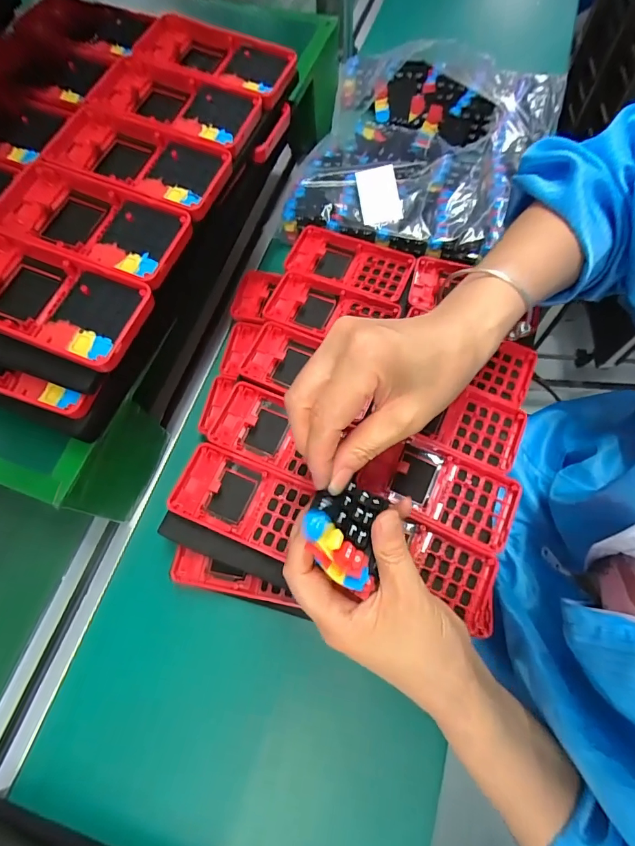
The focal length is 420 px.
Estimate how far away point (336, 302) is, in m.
0.398
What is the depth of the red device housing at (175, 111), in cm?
32.6
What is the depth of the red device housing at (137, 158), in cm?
30.6
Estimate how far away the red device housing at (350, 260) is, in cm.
42.5
